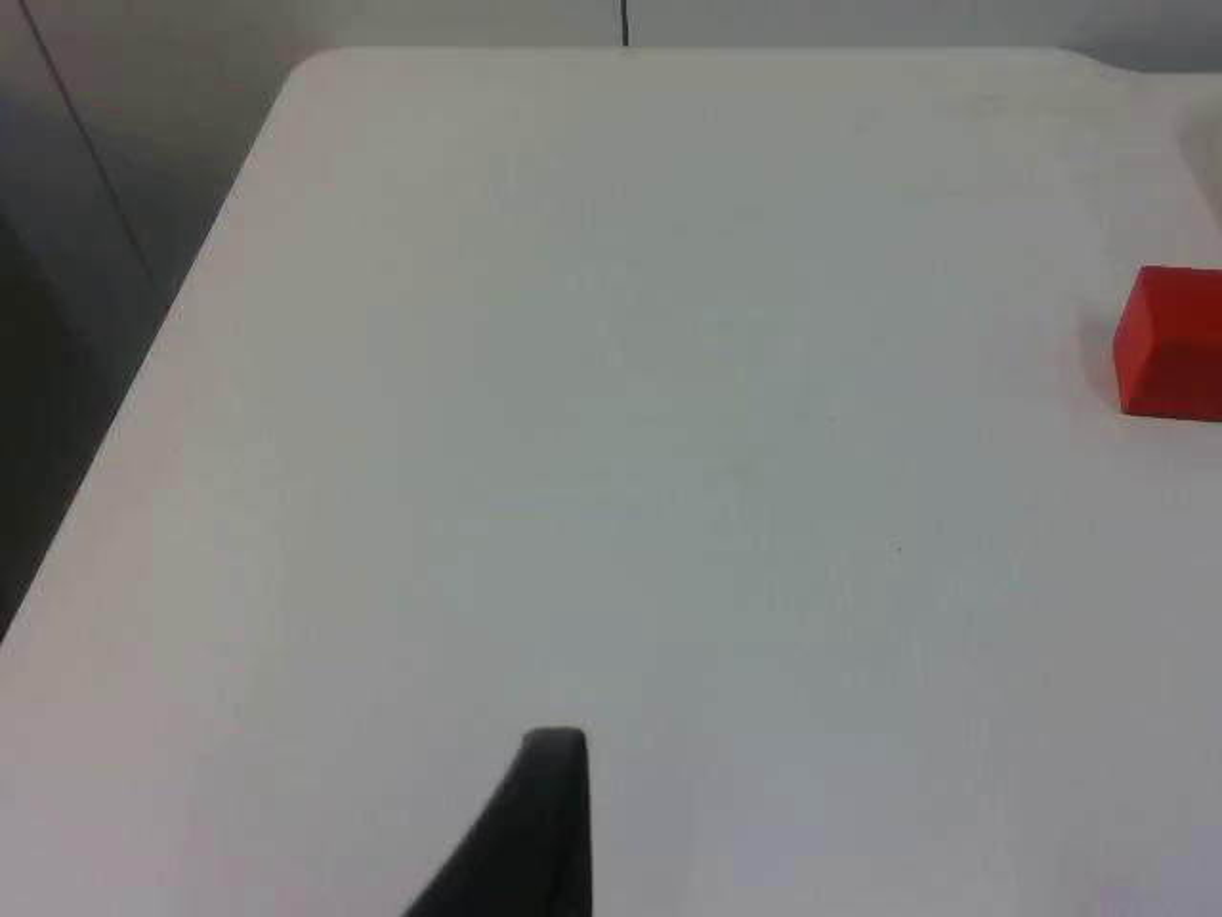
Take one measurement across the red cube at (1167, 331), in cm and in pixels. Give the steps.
Physical span ≈ 6.6 cm
Edges: (1167, 268), (1167, 417)
Span in pixels = 417 - 268 = 149 px
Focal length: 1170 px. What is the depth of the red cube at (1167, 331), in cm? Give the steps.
Depth = focal length * physical span / span in pixels = 1170 * 6.6 / 149 = 51.8 cm
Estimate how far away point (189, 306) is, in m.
0.618
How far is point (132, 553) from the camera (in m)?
0.510
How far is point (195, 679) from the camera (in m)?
0.467
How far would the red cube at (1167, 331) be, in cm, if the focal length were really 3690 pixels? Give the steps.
Depth = focal length * physical span / span in pixels = 3690 * 6.6 / 149 = 163.4 cm
